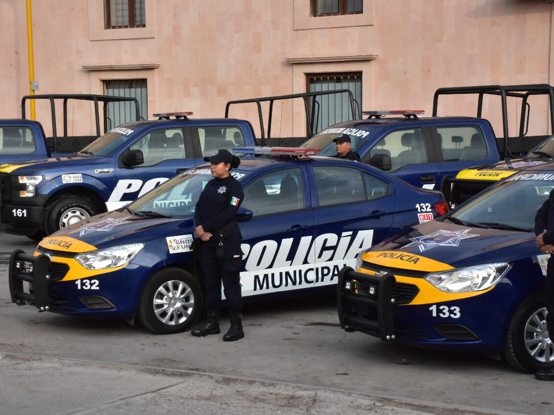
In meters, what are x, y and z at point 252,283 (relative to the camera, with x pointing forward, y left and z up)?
(7.64, 0.22, -0.69)

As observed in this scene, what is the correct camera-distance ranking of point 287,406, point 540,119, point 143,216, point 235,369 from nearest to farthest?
point 287,406
point 235,369
point 143,216
point 540,119

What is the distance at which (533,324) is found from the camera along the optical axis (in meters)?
6.04

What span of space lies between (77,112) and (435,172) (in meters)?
14.6

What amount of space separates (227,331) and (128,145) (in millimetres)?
5668

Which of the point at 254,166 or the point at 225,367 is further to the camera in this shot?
the point at 254,166

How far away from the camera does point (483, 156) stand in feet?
38.4

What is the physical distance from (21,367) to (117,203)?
20.3 ft

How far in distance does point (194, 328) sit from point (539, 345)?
307cm

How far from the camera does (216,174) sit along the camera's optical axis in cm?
715

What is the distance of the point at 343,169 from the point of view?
27.4 feet

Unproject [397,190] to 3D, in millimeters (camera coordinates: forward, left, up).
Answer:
(8588, -1236, 175)

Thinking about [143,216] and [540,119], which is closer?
[143,216]

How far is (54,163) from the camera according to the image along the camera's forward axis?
12.2 meters

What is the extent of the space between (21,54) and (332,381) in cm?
2034

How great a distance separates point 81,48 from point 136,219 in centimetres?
1691

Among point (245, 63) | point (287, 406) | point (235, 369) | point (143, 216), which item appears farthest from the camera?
point (245, 63)

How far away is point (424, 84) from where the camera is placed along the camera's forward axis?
1951 cm

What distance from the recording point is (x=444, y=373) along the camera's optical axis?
20.2 feet

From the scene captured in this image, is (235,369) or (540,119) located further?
(540,119)

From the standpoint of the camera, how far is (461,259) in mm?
5979

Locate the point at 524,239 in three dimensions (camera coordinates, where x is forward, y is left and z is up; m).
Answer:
(6.19, -1.82, -0.24)

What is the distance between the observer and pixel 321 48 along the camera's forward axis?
2070 centimetres
